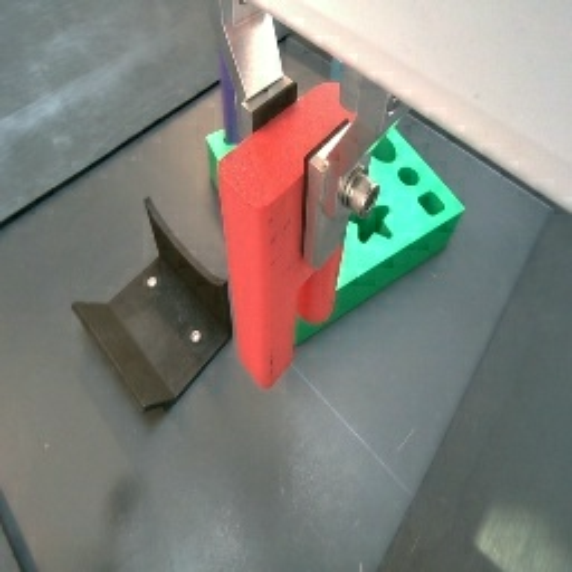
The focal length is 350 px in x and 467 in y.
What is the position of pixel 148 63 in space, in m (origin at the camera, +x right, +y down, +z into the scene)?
(-0.196, -0.249, 0.517)

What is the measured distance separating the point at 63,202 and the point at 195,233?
18.2cm

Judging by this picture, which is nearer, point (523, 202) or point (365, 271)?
point (365, 271)

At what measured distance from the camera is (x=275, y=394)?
35.0 cm

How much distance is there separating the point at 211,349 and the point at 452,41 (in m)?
0.327

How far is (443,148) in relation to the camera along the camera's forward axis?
53.2cm

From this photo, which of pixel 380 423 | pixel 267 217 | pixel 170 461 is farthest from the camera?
pixel 380 423

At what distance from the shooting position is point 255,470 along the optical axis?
317 mm

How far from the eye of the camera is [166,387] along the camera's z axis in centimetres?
34.0

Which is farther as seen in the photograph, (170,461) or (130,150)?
(130,150)

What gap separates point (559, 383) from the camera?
0.968 ft

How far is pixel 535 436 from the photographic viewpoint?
27.7 centimetres

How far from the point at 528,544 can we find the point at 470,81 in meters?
0.266

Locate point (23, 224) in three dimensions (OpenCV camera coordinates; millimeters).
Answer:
(-322, -58, 435)

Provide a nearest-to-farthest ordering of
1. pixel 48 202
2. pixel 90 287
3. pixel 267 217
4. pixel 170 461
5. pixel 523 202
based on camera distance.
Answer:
1. pixel 267 217
2. pixel 170 461
3. pixel 90 287
4. pixel 48 202
5. pixel 523 202

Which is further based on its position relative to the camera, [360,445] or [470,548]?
[360,445]

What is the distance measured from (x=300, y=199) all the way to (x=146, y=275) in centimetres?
31.6

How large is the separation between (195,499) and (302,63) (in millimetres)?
556

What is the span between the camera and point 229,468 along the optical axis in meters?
0.317

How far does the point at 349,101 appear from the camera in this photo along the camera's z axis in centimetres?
10.6

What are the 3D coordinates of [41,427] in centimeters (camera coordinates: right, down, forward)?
(-22.4, 10.1, 32.5)

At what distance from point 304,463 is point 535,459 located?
0.601ft

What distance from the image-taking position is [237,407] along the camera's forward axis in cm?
34.2
